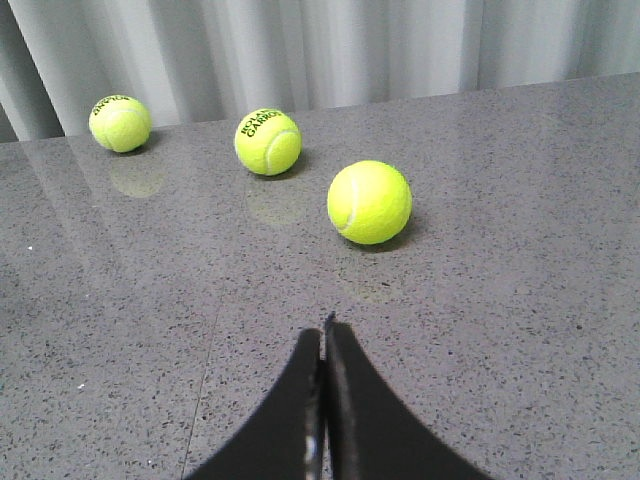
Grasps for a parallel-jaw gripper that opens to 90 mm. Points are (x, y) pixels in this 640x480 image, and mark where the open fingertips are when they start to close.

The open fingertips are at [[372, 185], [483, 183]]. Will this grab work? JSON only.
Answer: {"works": false, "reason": "slips"}

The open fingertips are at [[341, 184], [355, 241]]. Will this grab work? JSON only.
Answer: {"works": true}

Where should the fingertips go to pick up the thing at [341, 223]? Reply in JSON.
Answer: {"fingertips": [[317, 210], [421, 208]]}

